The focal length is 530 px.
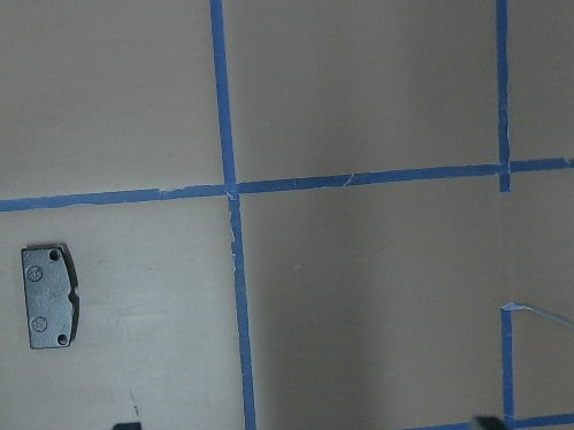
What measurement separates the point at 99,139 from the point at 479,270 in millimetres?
357

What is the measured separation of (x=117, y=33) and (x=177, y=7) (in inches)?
2.18

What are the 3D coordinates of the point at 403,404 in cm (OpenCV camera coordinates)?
(10.8, 17.6, 49.3)

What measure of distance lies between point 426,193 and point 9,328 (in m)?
0.39

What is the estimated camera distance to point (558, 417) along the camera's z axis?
1.660ft

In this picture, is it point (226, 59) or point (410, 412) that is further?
point (410, 412)

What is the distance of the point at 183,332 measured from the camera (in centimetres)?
47.3

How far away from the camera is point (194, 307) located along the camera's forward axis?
47.2 centimetres

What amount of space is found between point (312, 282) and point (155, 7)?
272 mm

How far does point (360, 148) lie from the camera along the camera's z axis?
1.561 ft

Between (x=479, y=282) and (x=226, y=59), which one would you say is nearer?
(x=226, y=59)

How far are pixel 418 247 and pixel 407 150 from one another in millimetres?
88

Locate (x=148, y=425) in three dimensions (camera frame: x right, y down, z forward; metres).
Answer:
(-0.126, 0.194, 0.475)

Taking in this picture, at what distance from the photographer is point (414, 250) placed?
19.09 inches

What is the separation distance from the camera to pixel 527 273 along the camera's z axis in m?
0.49

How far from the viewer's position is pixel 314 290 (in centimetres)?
48.0

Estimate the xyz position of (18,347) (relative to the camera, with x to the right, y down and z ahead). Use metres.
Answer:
(-0.240, 0.119, 0.462)

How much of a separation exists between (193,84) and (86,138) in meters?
0.10

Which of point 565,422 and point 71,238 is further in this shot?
point 565,422

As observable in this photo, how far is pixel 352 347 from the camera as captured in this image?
1.595 ft

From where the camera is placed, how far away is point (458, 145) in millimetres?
482
